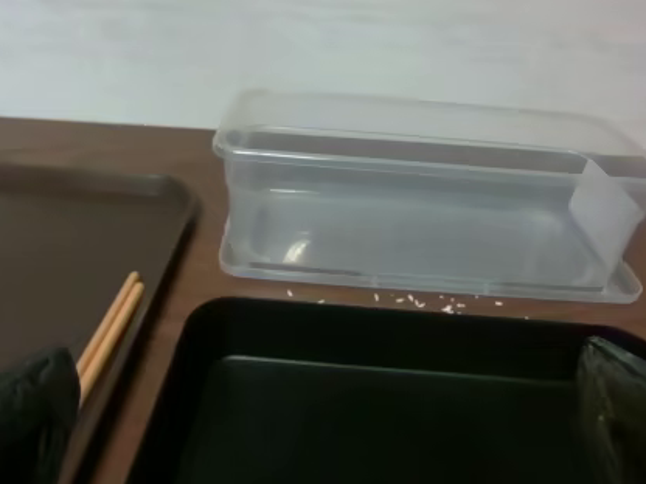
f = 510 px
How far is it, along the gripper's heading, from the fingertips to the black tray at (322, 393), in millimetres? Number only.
149
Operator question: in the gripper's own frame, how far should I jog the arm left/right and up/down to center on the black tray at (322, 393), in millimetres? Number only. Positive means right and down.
(3, 151)
